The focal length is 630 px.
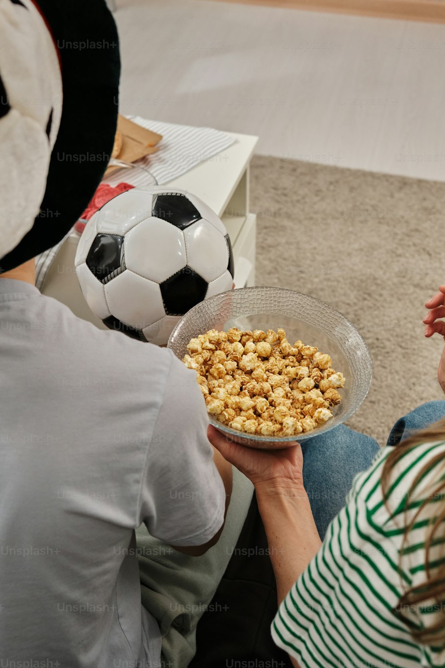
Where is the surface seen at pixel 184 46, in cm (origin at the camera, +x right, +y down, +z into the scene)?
(-19, -147, 328)

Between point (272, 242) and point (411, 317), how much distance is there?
0.54 m

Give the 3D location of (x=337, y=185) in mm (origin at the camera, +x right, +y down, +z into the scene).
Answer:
(433, -558, 2404)

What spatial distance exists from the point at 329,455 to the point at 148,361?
564 mm

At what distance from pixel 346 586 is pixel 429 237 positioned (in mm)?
1800

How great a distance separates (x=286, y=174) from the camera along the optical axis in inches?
96.8

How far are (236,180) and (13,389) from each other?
106 centimetres

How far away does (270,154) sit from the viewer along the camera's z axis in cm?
257

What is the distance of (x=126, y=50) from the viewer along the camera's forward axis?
3.23 m

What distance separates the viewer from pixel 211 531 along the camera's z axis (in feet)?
2.32

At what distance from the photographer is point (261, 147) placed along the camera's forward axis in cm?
261

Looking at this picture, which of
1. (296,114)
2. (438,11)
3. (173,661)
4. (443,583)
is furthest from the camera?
(438,11)

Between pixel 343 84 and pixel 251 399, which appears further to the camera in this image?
pixel 343 84

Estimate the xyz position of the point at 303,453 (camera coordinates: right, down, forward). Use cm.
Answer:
(14, 20, 108)

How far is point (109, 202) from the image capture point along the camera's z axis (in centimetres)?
114

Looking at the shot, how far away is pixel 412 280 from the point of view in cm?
202

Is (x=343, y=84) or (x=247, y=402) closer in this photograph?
(x=247, y=402)

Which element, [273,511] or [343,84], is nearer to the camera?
[273,511]

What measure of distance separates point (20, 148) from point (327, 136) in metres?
2.36

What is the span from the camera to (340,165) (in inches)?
98.8

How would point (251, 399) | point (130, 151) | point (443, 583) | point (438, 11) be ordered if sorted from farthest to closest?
point (438, 11) → point (130, 151) → point (251, 399) → point (443, 583)

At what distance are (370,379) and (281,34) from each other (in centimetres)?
290

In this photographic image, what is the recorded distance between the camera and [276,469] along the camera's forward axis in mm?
901
